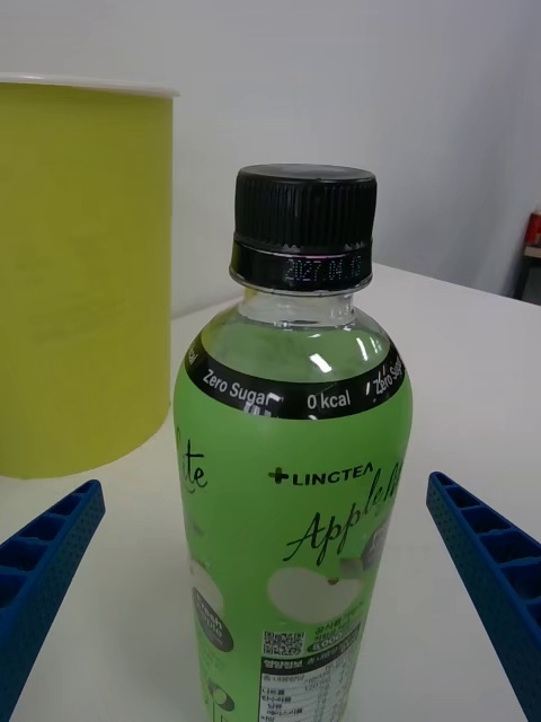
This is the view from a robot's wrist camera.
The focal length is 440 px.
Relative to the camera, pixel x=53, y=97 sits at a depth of 18.8 cm.
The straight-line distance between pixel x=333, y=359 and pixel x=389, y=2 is 70.6 cm.
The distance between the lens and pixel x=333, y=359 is 9.5 cm.
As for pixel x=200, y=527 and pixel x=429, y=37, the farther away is pixel x=429, y=37.
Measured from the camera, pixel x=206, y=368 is 10.0 cm away.
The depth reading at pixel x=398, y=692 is 18.9 cm.
